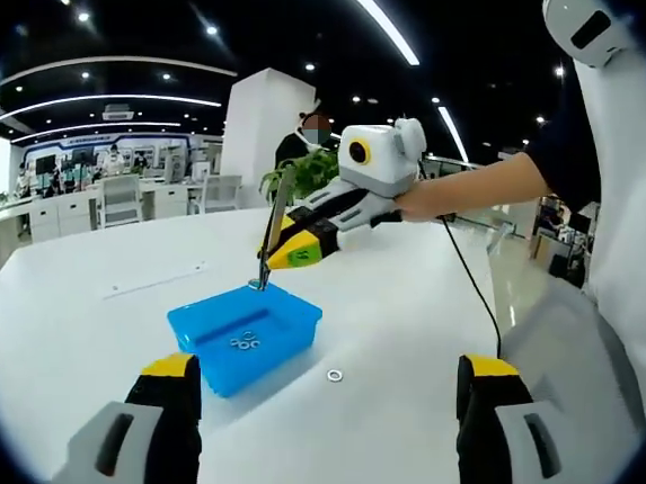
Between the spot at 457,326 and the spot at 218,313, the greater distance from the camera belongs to the spot at 457,326.
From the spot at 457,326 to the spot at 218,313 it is 40.0 cm.
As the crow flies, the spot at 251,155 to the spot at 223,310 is 312.3 cm.
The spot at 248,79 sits 294.1 cm from the camera.
